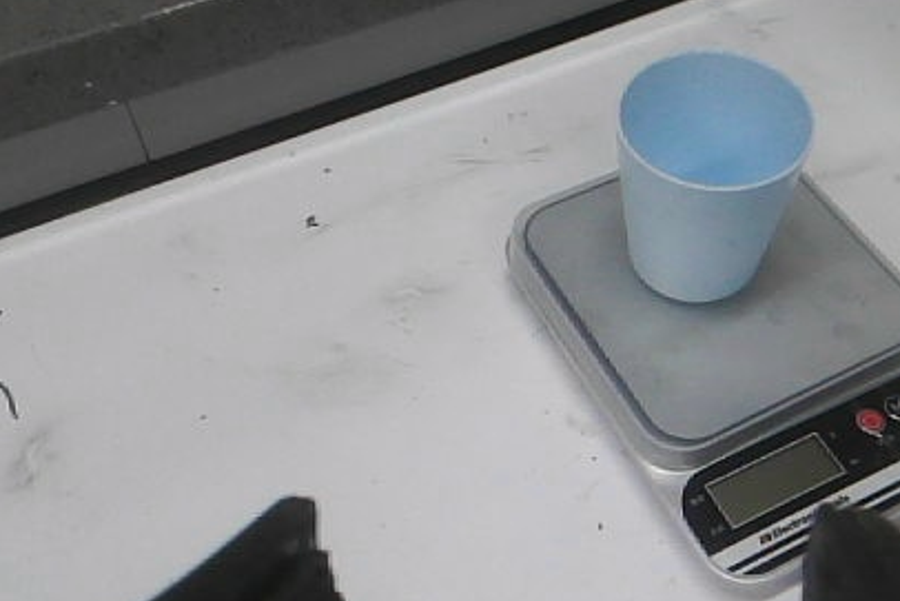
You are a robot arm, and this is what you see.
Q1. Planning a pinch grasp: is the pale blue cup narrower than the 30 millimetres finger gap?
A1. No

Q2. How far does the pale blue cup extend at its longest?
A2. 100 millimetres

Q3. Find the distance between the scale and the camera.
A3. 434 millimetres

